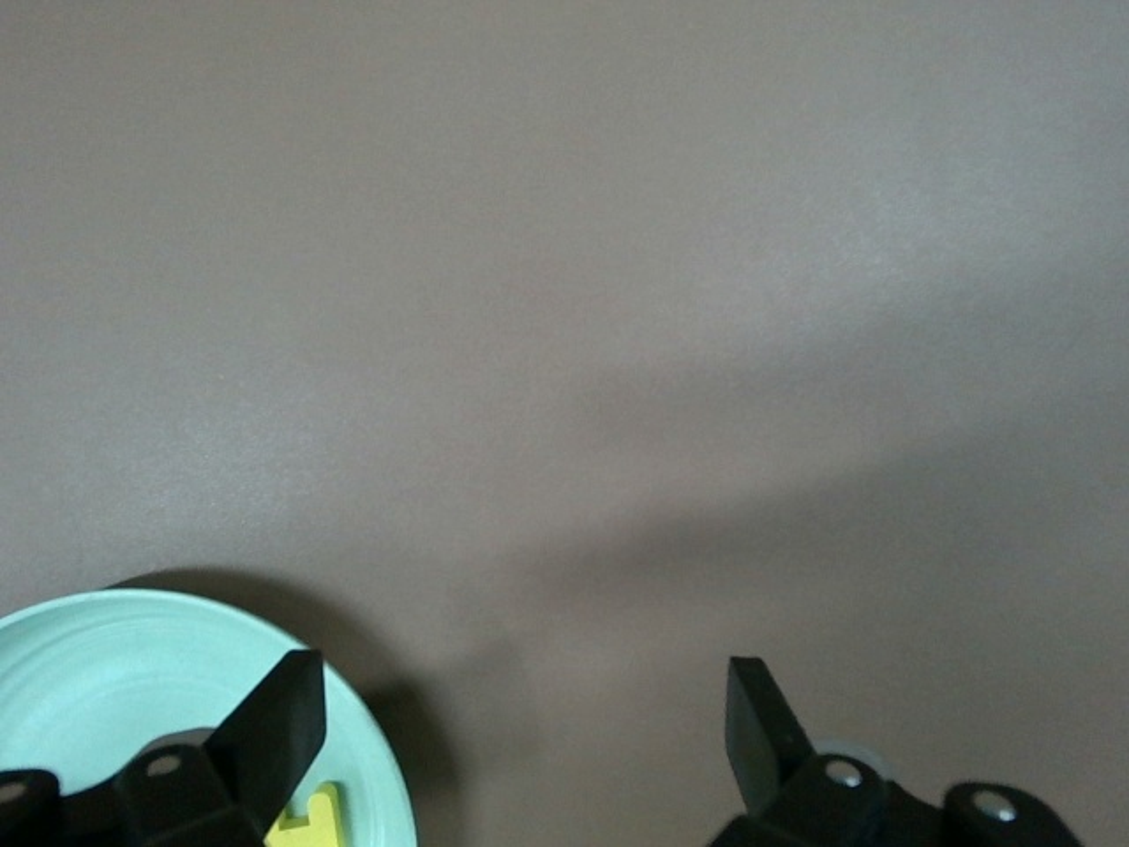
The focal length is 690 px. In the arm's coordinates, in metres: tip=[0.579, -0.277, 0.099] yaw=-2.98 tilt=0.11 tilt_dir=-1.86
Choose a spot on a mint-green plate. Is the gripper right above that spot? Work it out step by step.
Mint-green plate: pixel (108, 671)
Spot straight below the gripper: (532, 591)
Gap right in the image ≈ -0.163 m
Gap up in the image ≈ -0.026 m
Image right, in the arm's axes = (cos(yaw), sin(yaw)) = (cos(-2.98), sin(-2.98)) = (-0.987, -0.161)
Image up, in the arm's axes = (-sin(yaw), cos(yaw)) = (0.161, -0.987)
Move = gap right × image right + gap up × image up = -0.163 × (-0.987, -0.161) + (-0.026) × (0.161, -0.987) = (0.157, 0.052) m
Target = tip + move = (0.579, -0.277) + (0.157, 0.052) = (0.736, -0.225) m
Length of the move = √(0.157² + 0.052²) = 0.165 m
Lined up (within 0.02 m)? 0.165 ≥ 0.02, so no
